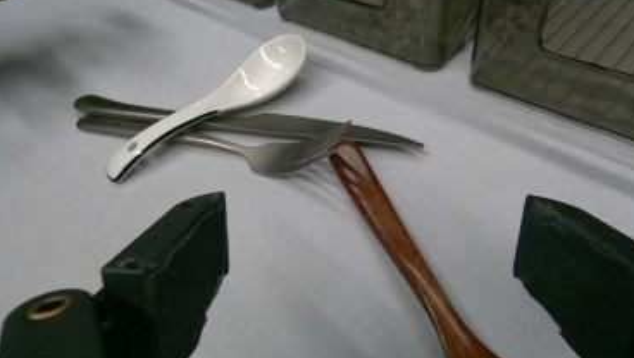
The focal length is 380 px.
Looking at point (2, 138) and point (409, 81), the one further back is point (2, 138).
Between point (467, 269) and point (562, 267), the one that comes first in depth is point (562, 267).
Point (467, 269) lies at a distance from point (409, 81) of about 12.4 cm.
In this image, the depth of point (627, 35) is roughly 21.5 cm.
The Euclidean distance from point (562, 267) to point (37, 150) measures 28.1 cm.
